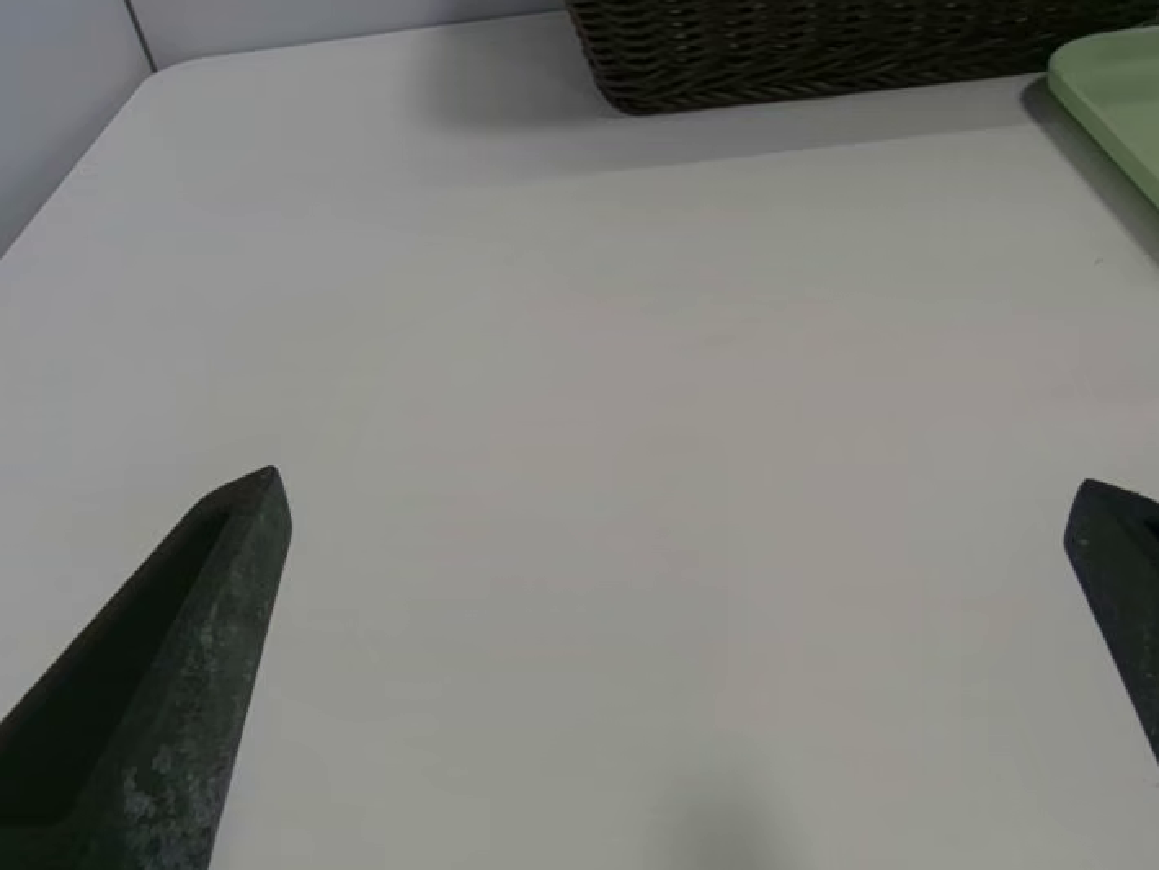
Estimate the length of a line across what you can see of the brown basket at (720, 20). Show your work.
Actual size ≈ 22.5 cm
Edges: (577, 27), (1132, 27)
Size in the image = 1132 - 577 = 555 px
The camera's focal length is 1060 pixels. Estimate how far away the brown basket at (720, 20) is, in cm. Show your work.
Distance from the camera = focal length × actual size / size in the image = 1060 × 22.5 / 555 = 43.0 cm
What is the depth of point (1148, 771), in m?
0.195
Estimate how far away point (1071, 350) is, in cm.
29.2
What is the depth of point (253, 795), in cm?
21.6
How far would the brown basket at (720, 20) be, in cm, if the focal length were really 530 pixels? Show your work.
Distance from the camera = focal length × actual size / size in the image = 530 × 22.5 / 555 = 21.5 cm
